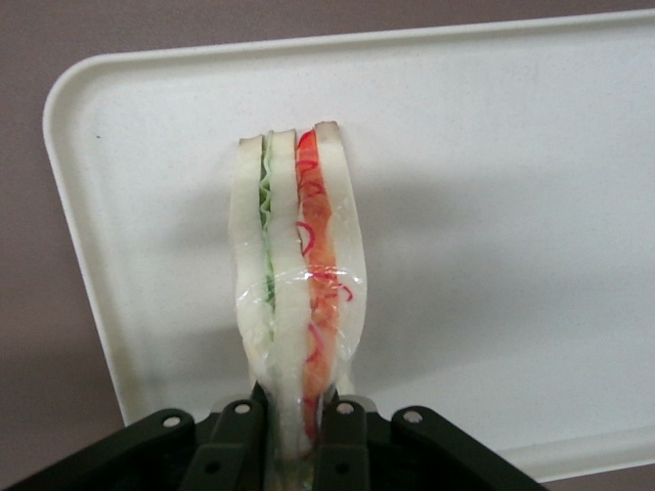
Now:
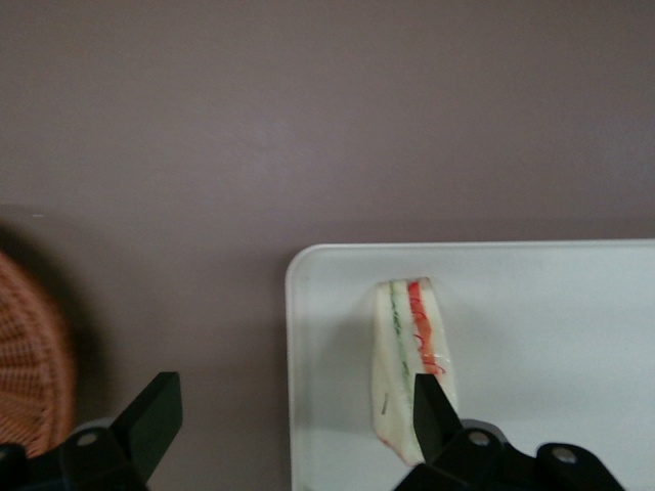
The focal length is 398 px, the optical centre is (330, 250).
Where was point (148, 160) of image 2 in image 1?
out of view
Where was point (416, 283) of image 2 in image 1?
[311, 134]
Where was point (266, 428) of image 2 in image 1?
[91, 410]
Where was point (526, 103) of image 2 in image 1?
out of view
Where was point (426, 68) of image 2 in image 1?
out of view
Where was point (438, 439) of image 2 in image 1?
on the gripper
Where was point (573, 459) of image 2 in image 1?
on the gripper
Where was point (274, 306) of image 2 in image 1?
[52, 199]
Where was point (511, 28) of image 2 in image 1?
out of view
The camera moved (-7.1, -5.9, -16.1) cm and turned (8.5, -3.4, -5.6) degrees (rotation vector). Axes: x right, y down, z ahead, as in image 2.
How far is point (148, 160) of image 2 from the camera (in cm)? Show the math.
In image 1: out of view, so can't triangulate
Estimated depth ≈ 34.5 cm
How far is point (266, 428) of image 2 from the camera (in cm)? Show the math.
In image 1: (91, 410)
Lens distortion: small
Corrected for the turn = (91, 410) rotated by (-8.5, 3.4, 5.6) degrees = (89, 451)
Shift in x = 89 − 266 = -177 px
Pixels from centre = 89 − 330 = -241 px
Depth = (focal length × move right − pixels from centre × move ahead) / shift = (398 × (-7.1) − (-241) × (-16.1)) / (-177) = (-2825.8 − 3880.1) / (-177) = -6705.9 / (-177) = 37.9 cm
